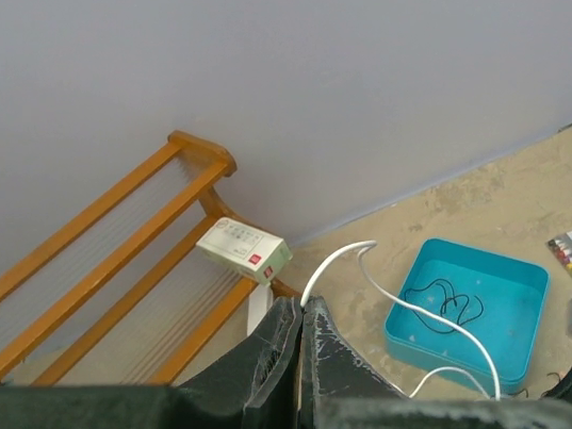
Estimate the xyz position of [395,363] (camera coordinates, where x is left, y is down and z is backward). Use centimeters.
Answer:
(-15.3, 20.8, -62.0)

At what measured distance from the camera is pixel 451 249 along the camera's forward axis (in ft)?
2.245

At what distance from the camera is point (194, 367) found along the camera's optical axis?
0.690 meters

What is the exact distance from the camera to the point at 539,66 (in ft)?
2.428

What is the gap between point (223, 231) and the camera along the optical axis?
1.985 ft

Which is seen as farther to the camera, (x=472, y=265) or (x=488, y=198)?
(x=488, y=198)

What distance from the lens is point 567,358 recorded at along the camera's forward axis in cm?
56.6

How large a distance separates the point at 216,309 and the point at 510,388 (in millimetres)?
369

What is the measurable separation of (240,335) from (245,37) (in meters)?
0.426

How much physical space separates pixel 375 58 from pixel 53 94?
1.316 ft

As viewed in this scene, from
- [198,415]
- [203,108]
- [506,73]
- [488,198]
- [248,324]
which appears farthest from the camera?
[488,198]

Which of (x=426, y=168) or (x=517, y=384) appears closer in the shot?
(x=517, y=384)

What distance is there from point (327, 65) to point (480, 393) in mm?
474

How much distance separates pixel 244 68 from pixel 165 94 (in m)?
0.101

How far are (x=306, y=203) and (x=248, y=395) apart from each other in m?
0.700

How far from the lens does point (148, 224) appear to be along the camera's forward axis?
0.490 meters

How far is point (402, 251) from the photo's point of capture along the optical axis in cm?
74.9

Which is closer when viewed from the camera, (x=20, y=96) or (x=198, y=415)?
(x=198, y=415)

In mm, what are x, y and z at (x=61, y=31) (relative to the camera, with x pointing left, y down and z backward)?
(228, -187, -493)

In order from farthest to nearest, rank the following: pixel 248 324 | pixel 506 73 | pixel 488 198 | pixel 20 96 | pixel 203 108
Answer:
pixel 488 198
pixel 506 73
pixel 248 324
pixel 203 108
pixel 20 96

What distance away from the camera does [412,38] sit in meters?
0.630

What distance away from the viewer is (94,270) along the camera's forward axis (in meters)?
0.461

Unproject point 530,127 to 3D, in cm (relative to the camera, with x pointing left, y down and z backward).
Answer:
(-46.5, -16.6, -83.1)
